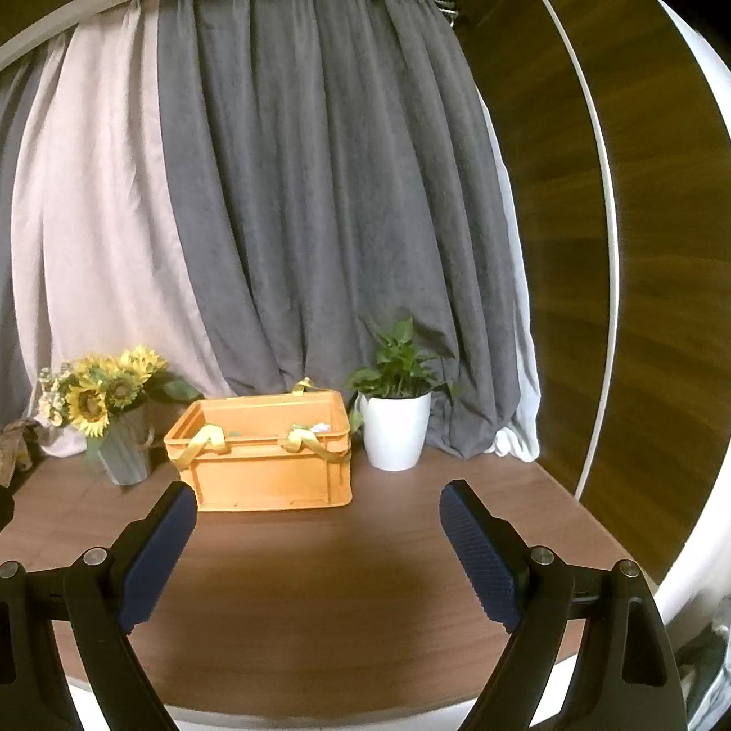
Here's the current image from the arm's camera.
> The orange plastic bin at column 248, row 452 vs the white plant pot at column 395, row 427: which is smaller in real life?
white plant pot
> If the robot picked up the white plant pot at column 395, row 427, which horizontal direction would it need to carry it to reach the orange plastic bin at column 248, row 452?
left
